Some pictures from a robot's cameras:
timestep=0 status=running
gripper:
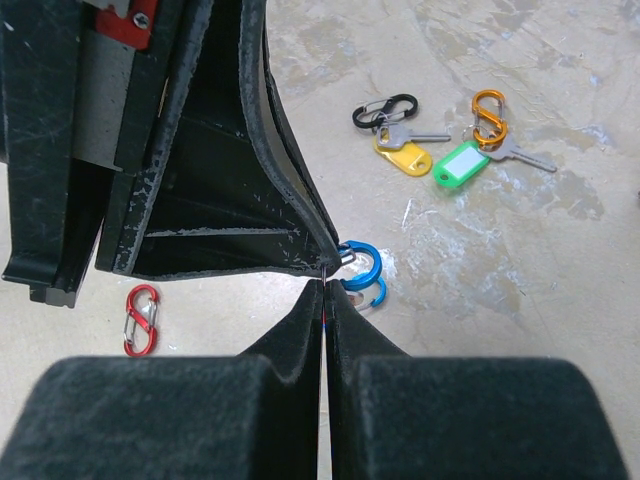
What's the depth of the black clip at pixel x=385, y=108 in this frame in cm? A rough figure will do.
30 centimetres.

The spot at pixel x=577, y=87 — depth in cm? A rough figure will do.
28 centimetres.

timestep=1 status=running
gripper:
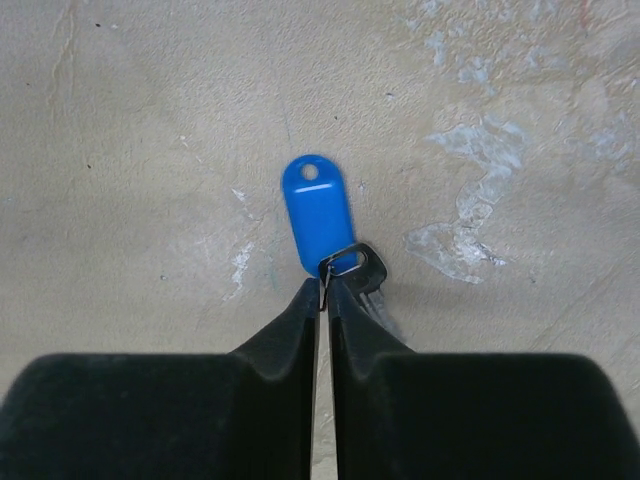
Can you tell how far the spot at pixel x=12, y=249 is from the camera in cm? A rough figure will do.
17 centimetres.

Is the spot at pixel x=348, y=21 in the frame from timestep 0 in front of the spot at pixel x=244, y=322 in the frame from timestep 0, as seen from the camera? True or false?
False.

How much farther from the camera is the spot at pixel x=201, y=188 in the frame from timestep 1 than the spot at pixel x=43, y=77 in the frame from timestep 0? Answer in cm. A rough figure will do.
9 centimetres.

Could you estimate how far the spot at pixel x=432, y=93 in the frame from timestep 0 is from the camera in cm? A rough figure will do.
30 centimetres.

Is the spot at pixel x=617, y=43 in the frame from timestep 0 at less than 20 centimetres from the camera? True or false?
False.

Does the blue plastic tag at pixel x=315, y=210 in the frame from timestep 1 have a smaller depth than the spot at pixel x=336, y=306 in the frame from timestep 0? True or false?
False.

